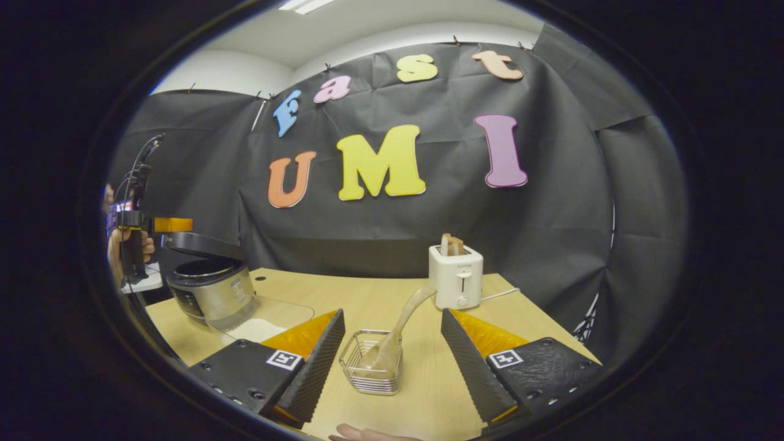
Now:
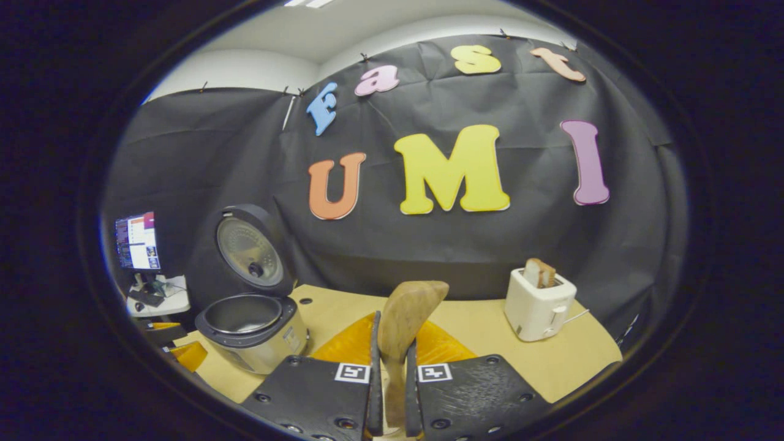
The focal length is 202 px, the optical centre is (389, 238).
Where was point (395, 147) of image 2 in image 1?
[338, 146]
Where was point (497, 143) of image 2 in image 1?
[417, 139]
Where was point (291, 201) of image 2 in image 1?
[253, 193]
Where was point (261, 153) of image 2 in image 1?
[232, 151]
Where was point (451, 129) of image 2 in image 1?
[381, 130]
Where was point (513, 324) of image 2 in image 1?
[433, 295]
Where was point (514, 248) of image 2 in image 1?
[431, 226]
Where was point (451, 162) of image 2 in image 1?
[378, 156]
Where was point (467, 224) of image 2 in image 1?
[391, 207]
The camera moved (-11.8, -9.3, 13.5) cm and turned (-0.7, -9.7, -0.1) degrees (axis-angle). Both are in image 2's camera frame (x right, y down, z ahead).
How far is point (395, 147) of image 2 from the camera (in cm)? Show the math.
Match in image 1: (338, 146)
Lens distortion: too large to triangulate
Depth by eye ≈ 70.1 cm
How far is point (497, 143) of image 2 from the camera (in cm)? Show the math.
Match in image 1: (417, 139)
Lens distortion: too large to triangulate
Depth by eye ≈ 50.8 cm
